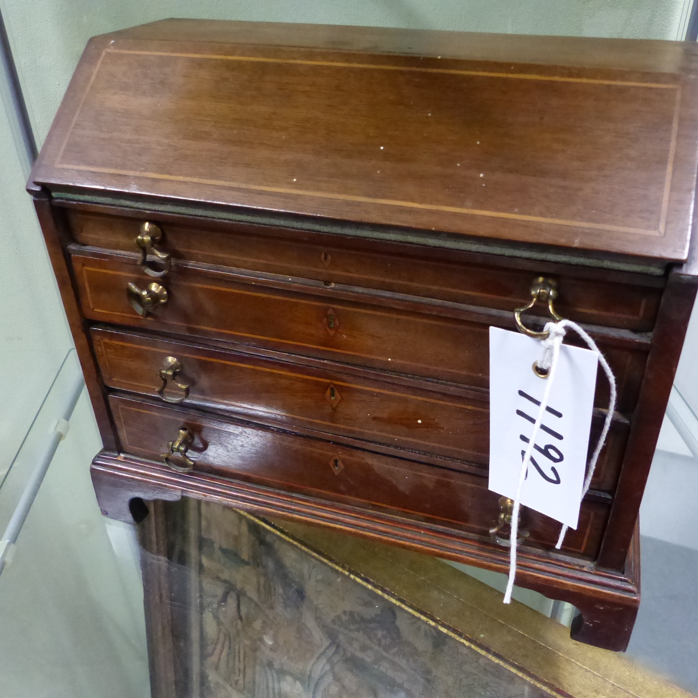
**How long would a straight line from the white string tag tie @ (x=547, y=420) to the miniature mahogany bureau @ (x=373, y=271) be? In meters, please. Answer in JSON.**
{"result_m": 0.099}

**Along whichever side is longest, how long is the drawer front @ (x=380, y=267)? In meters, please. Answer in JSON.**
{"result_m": 0.256}

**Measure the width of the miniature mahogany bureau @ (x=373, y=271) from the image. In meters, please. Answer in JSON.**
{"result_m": 0.296}

